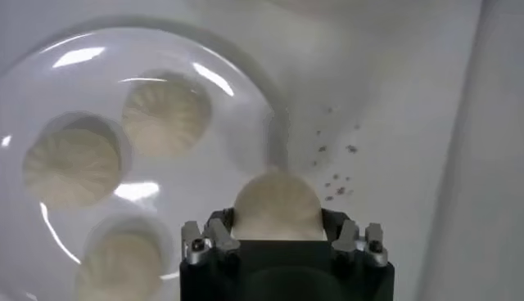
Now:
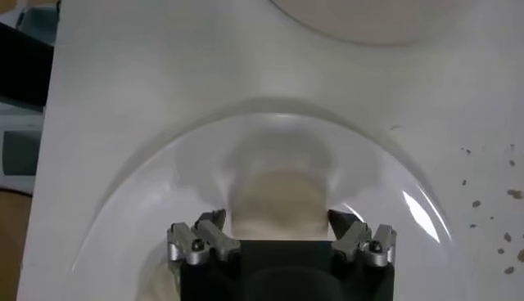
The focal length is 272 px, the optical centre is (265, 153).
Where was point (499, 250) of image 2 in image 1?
[327, 184]
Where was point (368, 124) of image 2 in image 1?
[257, 68]
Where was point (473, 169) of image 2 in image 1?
[328, 123]
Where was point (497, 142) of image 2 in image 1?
[352, 108]
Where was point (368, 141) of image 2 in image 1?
[247, 78]
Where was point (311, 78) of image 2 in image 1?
[221, 16]
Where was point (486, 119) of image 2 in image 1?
[350, 88]
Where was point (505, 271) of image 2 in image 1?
[326, 198]
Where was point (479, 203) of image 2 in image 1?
[324, 148]
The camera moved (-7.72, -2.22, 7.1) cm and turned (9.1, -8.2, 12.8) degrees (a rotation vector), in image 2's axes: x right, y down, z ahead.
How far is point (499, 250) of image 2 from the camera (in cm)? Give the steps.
Same point in image 1: (327, 184)
Lens distortion: small
With the camera's turn undone = (327, 184) rotated by (-9.1, 8.2, -12.8) degrees = (383, 211)
Disparity in x = 383 - 499 = -116 px
Pixels from centre = 383 - 265 = 118 px
Depth = (focal length · move right - pixels from centre · move ahead) / disparity = (272 · (-7.72) - 118 · 7.1) / (-116) = (-2099.84 - 837.8) / (-116) = -2937.64 / (-116) = 25.3 cm
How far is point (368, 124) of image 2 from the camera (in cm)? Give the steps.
Same point in image 1: (257, 68)
Lens distortion: small
With the camera's turn undone = (257, 68) rotated by (-9.1, 8.2, -12.8) degrees = (282, 113)
Disparity in x = 282 - 368 = -86 px
Pixels from centre = 282 - 265 = 17 px
Depth = (focal length · move right - pixels from centre · move ahead) / disparity = (272 · (-7.72) - 17 · 7.1) / (-86) = (-2099.84 - 120.7) / (-86) = -2220.54 / (-86) = 25.8 cm
